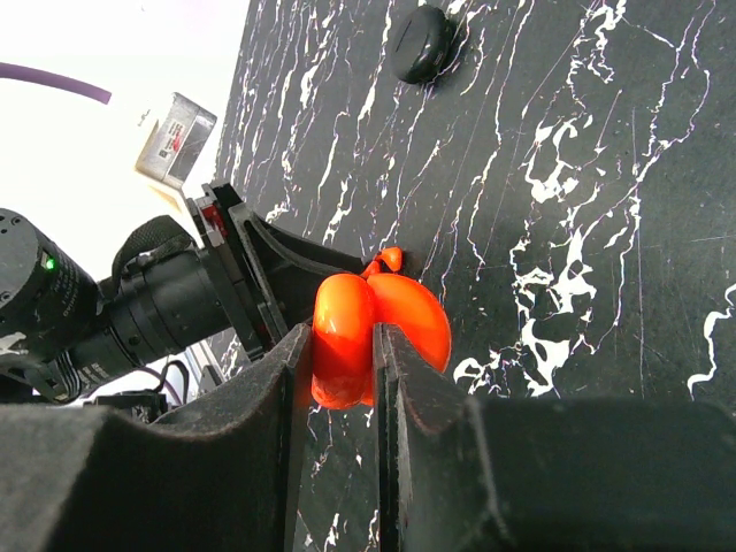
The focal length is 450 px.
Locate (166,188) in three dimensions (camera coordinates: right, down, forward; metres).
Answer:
(-0.097, -0.044, 0.216)

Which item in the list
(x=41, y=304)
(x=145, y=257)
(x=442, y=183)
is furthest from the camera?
(x=442, y=183)

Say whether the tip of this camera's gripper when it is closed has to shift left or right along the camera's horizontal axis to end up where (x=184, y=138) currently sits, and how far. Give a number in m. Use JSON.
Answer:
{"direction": "left", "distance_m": 0.079}

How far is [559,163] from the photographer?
0.224m

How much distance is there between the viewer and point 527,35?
247 millimetres

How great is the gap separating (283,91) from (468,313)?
1.215 feet

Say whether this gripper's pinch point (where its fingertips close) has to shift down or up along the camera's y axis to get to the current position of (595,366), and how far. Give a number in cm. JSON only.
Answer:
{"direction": "down", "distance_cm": 2.1}

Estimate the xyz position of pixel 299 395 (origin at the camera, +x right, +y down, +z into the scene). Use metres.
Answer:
(-0.017, 0.028, 0.110)

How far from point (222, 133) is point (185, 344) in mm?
499

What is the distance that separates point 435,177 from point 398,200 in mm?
37

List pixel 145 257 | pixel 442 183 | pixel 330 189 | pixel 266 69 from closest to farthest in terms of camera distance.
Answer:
pixel 145 257, pixel 442 183, pixel 330 189, pixel 266 69

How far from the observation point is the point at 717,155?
17.1cm

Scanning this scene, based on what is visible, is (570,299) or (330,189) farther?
(330,189)

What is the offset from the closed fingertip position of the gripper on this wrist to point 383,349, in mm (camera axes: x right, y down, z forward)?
(12, 1, -31)

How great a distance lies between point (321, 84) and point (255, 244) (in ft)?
0.839

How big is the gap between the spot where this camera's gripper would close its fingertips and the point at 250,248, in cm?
10.9

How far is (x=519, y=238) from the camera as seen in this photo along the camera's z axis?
23.8 centimetres

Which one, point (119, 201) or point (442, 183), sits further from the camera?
point (119, 201)

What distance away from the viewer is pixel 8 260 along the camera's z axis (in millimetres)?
199

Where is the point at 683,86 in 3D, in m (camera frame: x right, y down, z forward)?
(0.128, -0.079, 0.182)

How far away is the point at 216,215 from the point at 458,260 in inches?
5.49

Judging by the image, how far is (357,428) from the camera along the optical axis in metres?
0.335

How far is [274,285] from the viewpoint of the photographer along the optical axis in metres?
0.253

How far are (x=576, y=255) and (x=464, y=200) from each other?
81 millimetres

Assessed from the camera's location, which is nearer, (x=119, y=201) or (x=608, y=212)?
(x=608, y=212)

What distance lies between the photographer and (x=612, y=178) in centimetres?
20.2

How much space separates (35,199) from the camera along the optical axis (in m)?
0.613
